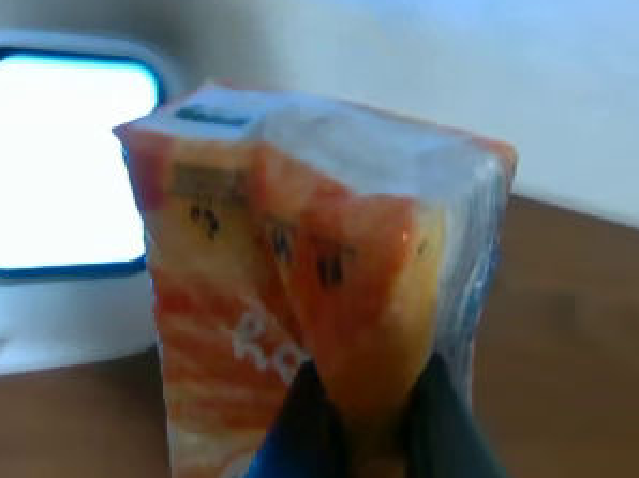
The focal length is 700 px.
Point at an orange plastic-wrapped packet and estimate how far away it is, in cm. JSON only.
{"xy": [318, 202], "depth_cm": 7.8}
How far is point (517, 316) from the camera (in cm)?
45.1
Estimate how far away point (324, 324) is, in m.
0.080
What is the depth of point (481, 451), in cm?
7.2
